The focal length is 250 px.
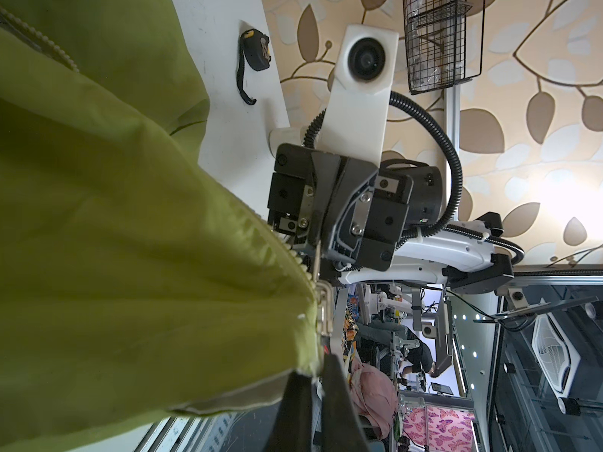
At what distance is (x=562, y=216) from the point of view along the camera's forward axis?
2.023ft

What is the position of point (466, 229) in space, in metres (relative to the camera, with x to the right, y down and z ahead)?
(0.238, 0.005, 0.346)

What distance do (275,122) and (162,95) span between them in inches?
14.21

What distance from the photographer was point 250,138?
0.509 m

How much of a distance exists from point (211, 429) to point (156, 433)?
0.093m

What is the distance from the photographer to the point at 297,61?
67.8 centimetres

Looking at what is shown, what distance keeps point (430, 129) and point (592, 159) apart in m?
0.685

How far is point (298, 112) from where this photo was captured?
0.734m

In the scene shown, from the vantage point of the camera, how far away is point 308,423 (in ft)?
0.217

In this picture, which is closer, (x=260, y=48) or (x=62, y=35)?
(x=62, y=35)

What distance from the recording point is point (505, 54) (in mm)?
525

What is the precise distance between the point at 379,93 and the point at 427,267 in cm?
33.9

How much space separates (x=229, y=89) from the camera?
17.98 inches

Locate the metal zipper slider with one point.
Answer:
[323,309]

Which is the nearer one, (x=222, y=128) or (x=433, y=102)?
(x=222, y=128)

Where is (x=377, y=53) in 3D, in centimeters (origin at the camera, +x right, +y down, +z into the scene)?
(5.0, -10.5, 16.1)

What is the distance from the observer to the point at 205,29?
411 millimetres

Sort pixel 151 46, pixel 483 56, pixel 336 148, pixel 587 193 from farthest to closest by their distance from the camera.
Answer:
1. pixel 587 193
2. pixel 483 56
3. pixel 151 46
4. pixel 336 148
